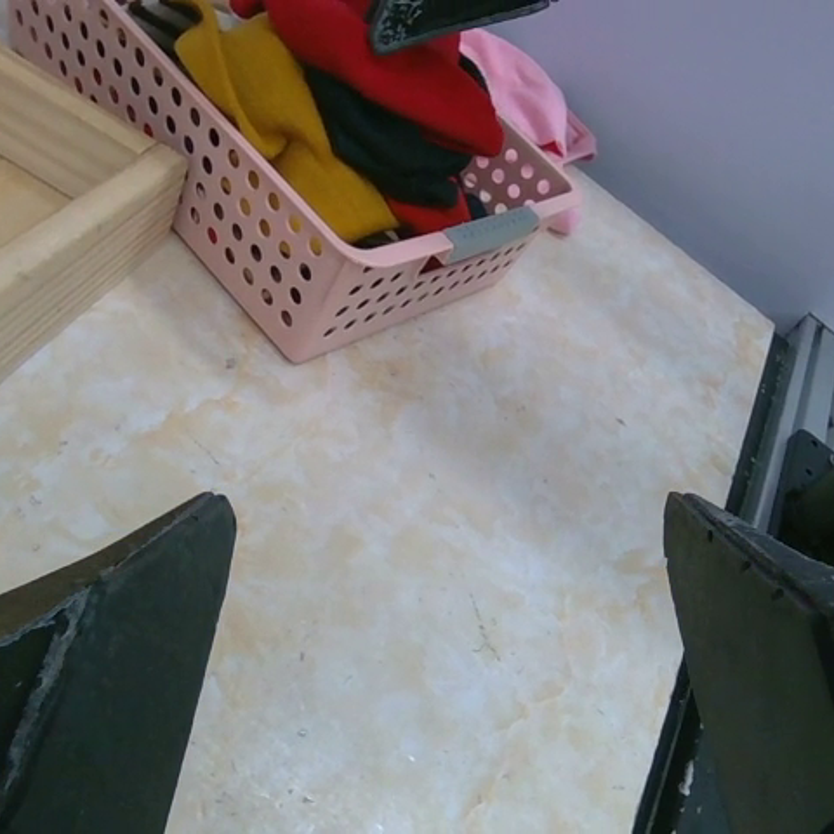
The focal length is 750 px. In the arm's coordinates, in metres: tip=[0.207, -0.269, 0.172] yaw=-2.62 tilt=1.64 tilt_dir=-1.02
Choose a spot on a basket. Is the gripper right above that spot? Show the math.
Basket: at (322, 291)
Going straight down, the gripper lands at: (244, 775)
Offset right in the picture ≈ -0.015 m, after correcting for the viewing angle (in raw pixels, the point is right of the landing spot)
Offset up in the picture ≈ 0.186 m
Picture right, in the arm's axes = (cos(yaw), sin(yaw)) = (cos(-2.62), sin(-2.62)) = (-0.867, -0.498)
Picture up, in the arm's axes = (-sin(yaw), cos(yaw)) = (0.498, -0.867)
Move = offset right * picture right + offset up * picture up = -0.015 * (-0.867, -0.498) + 0.186 * (0.498, -0.867) = (0.106, -0.154) m
Target = tip + move = (0.207, -0.269) + (0.106, -0.154) = (0.313, -0.423) m
Distance to move = sqrt(0.106^2 + (-0.154)^2) = 0.187 m
Lined up (within 0.02 m)? 0.187 >= 0.02, so no
